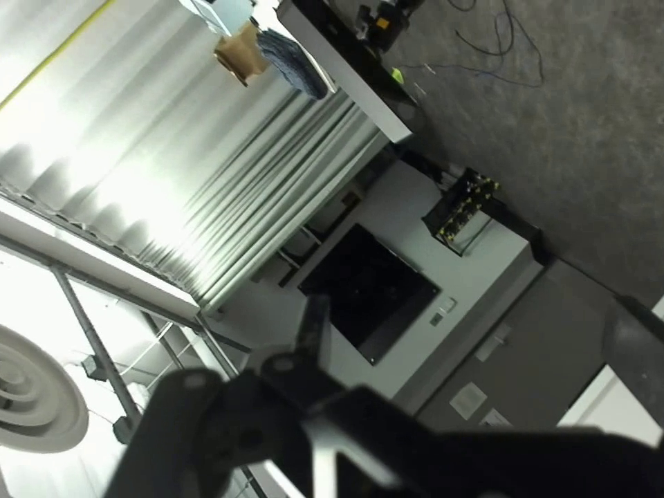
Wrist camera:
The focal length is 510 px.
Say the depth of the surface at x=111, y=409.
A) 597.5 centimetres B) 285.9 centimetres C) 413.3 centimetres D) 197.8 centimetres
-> B) 285.9 centimetres
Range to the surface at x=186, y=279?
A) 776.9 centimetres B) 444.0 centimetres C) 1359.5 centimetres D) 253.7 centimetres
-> B) 444.0 centimetres
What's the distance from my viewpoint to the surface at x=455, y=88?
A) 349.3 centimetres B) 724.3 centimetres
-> A) 349.3 centimetres
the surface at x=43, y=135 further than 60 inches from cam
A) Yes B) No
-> A) Yes
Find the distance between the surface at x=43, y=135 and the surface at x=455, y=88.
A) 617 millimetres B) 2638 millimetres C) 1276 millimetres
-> B) 2638 millimetres
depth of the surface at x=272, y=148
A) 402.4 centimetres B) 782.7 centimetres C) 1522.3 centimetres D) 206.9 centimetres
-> A) 402.4 centimetres
